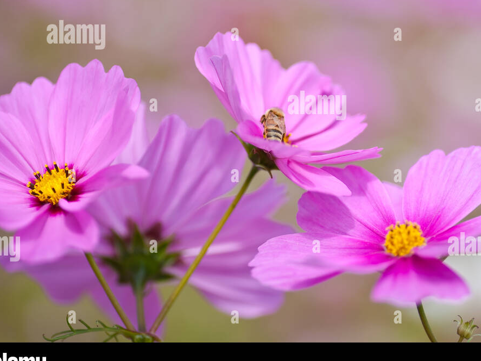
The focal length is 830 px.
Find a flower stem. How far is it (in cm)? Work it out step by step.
Pixel: (203, 250)
Edges: (150, 332), (256, 167)
Size in the image = sqrt((256 - 150)**2 + (332 - 167)**2) = 196 px
Real size ~ 4.9 cm
Distance = focal length * real size / size in the image = 830 * 4.9 / 196 = 20.8 cm
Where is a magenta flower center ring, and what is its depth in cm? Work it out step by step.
Pixel: (52, 184)
Edges: (29, 193), (76, 175)
Size in the image = sqrt((76 - 29)**2 + (193 - 175)**2) = 50 px
Real size ~ 1.3 cm
Distance = focal length * real size / size in the image = 830 * 1.3 / 50 = 21.6 cm
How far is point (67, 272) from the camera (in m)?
0.277
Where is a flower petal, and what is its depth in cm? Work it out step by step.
Pixel: (91, 116)
Edges: (78, 174), (101, 63)
Size in the image = sqrt((101 - 78)**2 + (174 - 63)**2) = 113 px
Real size ~ 3.0 cm
Distance = focal length * real size / size in the image = 830 * 3.0 / 113 = 22.0 cm
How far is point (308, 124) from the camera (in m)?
0.252
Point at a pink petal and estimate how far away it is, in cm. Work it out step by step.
Pixel: (315, 258)
Edges: (250, 263), (394, 258)
Size in the image = sqrt((394 - 250)**2 + (263 - 258)**2) = 144 px
Real size ~ 3.6 cm
Distance = focal length * real size / size in the image = 830 * 3.6 / 144 = 20.8 cm
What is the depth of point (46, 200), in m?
0.217
